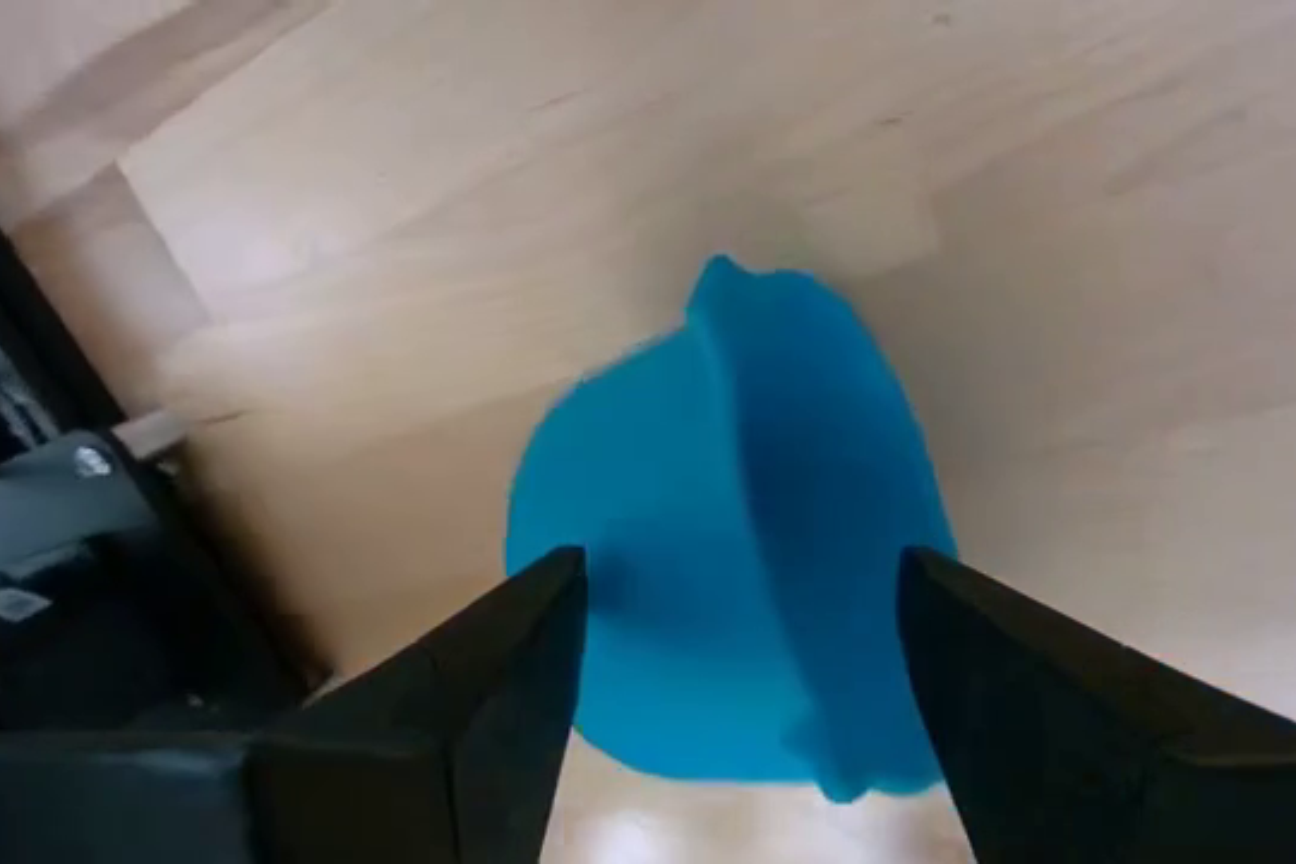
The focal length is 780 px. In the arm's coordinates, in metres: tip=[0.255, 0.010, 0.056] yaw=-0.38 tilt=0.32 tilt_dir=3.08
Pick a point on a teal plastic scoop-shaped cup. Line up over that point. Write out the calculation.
Teal plastic scoop-shaped cup: at (718, 553)
Going straight down, the gripper lands at: (739, 575)
Offset right in the picture ≈ -0.003 m
Offset up in the picture ≈ 0.003 m
Picture right, in the arm's axes = (cos(yaw), sin(yaw)) = (cos(-0.38), sin(-0.38)) = (0.929, -0.371)
Picture up, in the arm's axes = (-sin(yaw), cos(yaw)) = (0.371, 0.929)
Move = offset right × picture right + offset up × picture up = -0.003 × (0.929, -0.371) + 0.003 × (0.371, 0.929) = (-0.002, 0.004) m
Goal = tip + move = (0.255, 0.010) + (-0.002, 0.004) = (0.253, 0.014) m
Distance to move = √((-0.002)² + 0.004²) = 0.004 m
Lined up already (within 0.02 m)? 0.004 < 0.02, so yes
